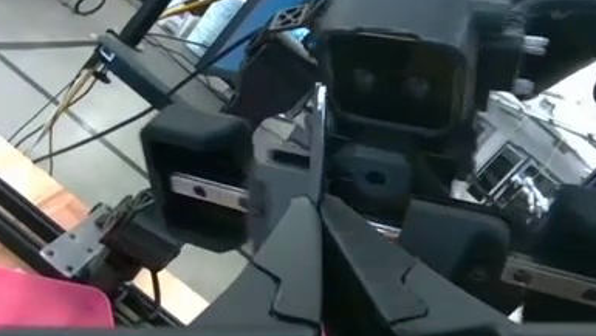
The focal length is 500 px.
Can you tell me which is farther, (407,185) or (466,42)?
(407,185)

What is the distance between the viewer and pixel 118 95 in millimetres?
3501

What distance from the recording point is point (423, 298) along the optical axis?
0.066 meters

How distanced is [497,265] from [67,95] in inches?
49.81

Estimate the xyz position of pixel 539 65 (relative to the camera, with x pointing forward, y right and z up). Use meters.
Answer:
(0.209, 0.100, 0.043)

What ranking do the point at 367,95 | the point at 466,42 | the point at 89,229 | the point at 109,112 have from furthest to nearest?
the point at 109,112 > the point at 89,229 > the point at 367,95 > the point at 466,42

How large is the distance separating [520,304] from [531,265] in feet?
0.074

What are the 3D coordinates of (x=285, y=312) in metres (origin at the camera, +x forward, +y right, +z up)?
(0.062, -0.002, -0.017)

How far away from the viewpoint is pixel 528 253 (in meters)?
0.175

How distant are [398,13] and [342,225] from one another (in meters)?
0.091

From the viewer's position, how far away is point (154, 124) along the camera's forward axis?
0.193 m

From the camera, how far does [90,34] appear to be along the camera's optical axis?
418.4 cm

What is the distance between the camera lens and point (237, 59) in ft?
3.049

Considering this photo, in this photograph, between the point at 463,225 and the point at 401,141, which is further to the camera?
the point at 401,141

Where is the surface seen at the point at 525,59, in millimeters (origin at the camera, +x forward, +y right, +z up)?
(207, 93, 45)

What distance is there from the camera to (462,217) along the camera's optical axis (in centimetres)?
15.7

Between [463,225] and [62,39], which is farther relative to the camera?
[62,39]

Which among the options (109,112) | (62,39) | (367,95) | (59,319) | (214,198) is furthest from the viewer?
(62,39)

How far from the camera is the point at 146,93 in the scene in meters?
1.068

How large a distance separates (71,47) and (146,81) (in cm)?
309.7

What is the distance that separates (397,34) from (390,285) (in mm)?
102

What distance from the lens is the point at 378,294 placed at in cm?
6.8

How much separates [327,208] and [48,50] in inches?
149.46
